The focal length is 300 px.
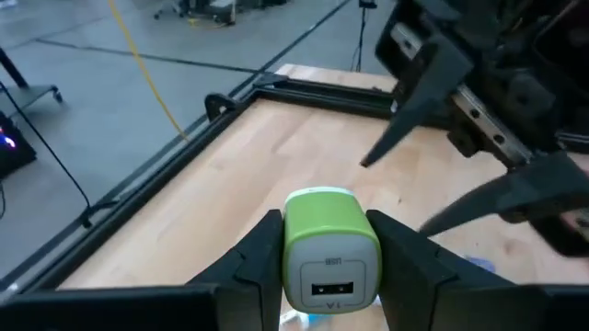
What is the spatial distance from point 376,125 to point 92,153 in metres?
2.02

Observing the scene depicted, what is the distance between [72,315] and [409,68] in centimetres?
19.5

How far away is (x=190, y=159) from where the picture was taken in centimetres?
48.8

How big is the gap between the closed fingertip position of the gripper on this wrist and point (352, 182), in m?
0.33

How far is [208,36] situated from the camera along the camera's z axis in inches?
139.58

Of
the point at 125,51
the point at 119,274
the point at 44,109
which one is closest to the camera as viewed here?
the point at 119,274

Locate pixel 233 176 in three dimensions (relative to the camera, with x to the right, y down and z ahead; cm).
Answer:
(-9.7, 1.3, 45.5)

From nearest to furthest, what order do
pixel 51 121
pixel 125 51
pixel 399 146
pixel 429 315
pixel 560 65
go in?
1. pixel 429 315
2. pixel 560 65
3. pixel 399 146
4. pixel 51 121
5. pixel 125 51

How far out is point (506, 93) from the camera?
0.16 meters

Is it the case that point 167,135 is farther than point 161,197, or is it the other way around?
point 167,135

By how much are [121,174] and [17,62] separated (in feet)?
9.27

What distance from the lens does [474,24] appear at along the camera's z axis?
0.15 m

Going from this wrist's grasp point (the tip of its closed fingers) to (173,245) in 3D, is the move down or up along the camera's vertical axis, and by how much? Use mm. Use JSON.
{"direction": "down", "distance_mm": 77}

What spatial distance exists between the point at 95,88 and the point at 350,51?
7.736 feet

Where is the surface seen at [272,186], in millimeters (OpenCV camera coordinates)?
(-35, 25, 433)

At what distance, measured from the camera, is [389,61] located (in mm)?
203

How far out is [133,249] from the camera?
36.8 centimetres

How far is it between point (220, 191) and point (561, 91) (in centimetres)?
38.2

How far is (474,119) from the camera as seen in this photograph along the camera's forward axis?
177mm

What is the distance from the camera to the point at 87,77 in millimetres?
2837

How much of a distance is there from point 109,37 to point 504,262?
468.7cm

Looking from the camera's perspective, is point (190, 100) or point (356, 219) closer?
point (356, 219)

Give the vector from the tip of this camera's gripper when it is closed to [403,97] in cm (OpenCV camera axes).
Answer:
(6.0, -6.6, 8.5)

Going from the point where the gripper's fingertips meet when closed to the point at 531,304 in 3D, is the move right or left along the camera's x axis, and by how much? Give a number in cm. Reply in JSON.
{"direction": "right", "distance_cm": 2.1}

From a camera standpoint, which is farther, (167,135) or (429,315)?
(167,135)

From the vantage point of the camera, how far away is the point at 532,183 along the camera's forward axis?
0.14 m

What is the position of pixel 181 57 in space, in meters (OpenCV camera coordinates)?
(-1.197, -1.157, 3.084)
